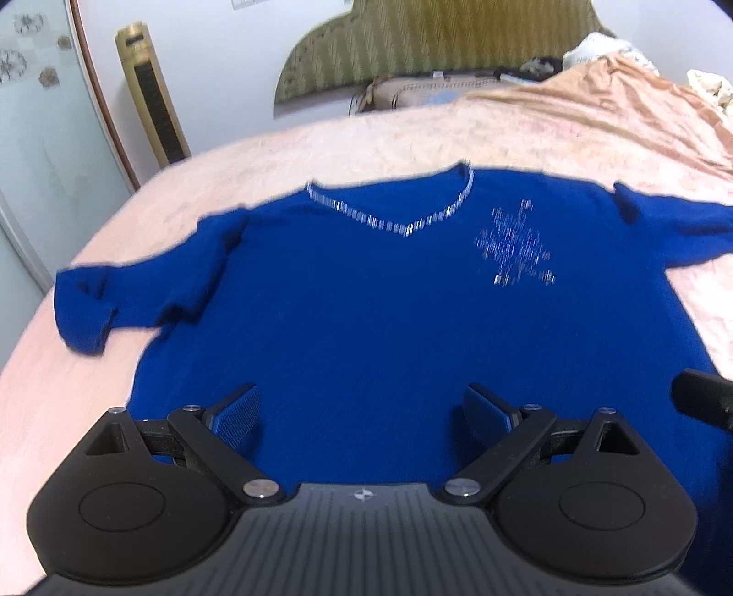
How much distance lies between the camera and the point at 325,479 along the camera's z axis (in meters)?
0.143

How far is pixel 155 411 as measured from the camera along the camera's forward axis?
0.596 feet

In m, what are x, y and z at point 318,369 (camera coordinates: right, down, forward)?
(-0.025, 0.037, 0.191)

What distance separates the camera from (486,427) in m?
0.111

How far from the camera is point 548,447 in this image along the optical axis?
0.086 m

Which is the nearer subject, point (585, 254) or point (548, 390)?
point (548, 390)

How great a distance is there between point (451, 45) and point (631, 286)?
4.948ft

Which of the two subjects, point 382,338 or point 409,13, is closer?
point 382,338

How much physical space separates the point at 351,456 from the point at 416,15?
1.589m

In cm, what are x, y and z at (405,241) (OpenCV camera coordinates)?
(3.5, -5.0, 27.2)

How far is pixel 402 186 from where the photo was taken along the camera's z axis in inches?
13.40

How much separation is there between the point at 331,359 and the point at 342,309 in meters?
0.040

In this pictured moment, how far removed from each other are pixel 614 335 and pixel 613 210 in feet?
0.558

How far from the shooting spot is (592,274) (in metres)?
0.206

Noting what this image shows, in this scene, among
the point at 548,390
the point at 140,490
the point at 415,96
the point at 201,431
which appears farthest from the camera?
the point at 415,96

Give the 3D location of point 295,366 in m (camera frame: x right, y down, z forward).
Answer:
(-0.039, 0.036, 0.195)

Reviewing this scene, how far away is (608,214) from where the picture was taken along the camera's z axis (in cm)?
25.6

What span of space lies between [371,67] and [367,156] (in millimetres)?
1095

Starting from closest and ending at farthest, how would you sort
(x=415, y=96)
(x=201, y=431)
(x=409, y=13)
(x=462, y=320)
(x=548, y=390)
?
(x=201, y=431), (x=548, y=390), (x=462, y=320), (x=415, y=96), (x=409, y=13)

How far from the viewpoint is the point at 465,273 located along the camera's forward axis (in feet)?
0.758

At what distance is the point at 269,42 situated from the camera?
1058 mm

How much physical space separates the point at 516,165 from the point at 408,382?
31.1 centimetres

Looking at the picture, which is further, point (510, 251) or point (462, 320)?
point (510, 251)
